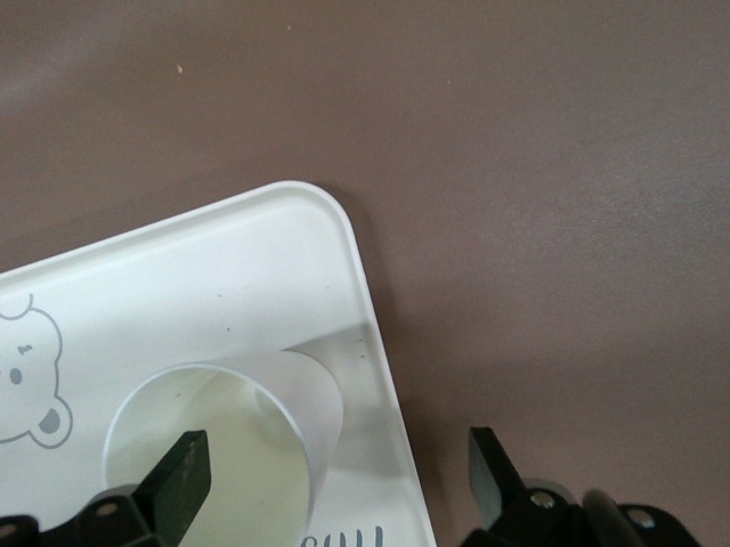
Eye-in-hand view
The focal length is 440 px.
Query: How far forward must the end effector still travel before its fingertips draw even with the tray located at <254, 272>?
Result: 7.2 cm
Query: I need the approach-axis distance from the fingertips to the cup located at <275, 447>.
Result: 5.5 cm
Query: Determine the lateral and vertical displacement of the end effector required to align it with the tray located at <254, 272> in the end effector's frame.
Result: left 4.7 cm, up 5.3 cm
Query: Left/right offset of the cup located at <275, 447> with respect to the end effector?
Result: left 3.5 cm
